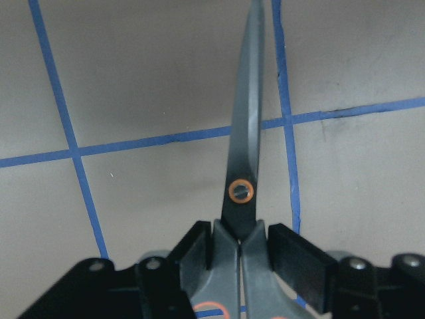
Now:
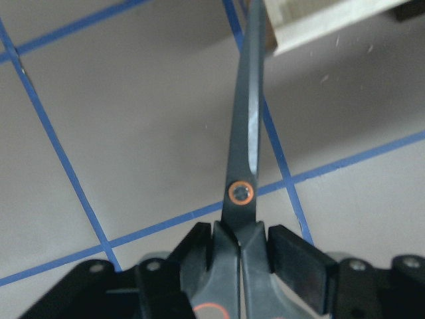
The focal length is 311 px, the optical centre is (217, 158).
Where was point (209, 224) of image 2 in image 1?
on the gripper
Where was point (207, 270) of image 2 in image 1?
moved
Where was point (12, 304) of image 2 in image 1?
out of view
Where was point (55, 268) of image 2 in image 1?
out of view
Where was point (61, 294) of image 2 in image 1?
on the gripper
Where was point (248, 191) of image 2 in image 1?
moved
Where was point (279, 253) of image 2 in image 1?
on the gripper
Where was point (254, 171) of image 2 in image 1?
moved
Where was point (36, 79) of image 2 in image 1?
out of view
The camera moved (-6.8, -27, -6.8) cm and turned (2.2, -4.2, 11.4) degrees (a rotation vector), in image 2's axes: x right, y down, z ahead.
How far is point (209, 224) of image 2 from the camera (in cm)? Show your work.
Match in image 1: it moves with the camera, so can't triangulate
Estimated depth ≈ 14.2 cm
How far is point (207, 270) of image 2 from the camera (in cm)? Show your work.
Match in image 1: it moved, so can't triangulate
Estimated depth ≈ 13.6 cm
